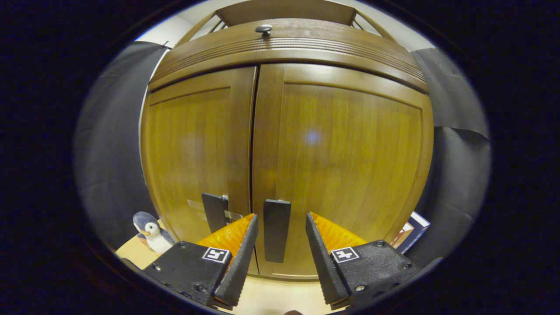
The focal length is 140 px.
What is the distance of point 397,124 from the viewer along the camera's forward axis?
0.428ft

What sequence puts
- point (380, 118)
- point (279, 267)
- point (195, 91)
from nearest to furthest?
point (380, 118) → point (195, 91) → point (279, 267)

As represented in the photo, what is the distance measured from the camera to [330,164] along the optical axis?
156 millimetres

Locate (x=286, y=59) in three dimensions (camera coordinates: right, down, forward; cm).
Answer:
(0.8, -14.2, 13.1)

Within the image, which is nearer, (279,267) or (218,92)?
(218,92)

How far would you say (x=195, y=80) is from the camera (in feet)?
0.49

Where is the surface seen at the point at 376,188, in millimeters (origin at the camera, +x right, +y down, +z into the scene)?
(130, 42, 154)

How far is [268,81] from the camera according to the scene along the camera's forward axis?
14.2 centimetres

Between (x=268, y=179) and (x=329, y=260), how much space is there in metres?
0.12

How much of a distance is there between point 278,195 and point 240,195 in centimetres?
5.6

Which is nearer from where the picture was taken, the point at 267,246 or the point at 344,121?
the point at 344,121

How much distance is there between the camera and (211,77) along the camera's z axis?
148mm

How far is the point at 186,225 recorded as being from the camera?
227 millimetres

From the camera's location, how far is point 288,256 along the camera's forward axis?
20.6cm

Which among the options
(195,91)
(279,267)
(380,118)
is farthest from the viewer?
(279,267)

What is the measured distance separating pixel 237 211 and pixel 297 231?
0.10 m

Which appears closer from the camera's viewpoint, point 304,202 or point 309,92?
point 309,92

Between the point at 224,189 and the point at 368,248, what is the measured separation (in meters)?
0.19

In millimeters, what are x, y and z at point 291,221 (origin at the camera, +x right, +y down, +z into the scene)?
(15, 98, 181)

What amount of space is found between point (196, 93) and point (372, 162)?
0.864 ft

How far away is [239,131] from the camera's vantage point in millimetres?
164

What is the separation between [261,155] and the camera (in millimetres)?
164

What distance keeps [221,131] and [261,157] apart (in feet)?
0.22
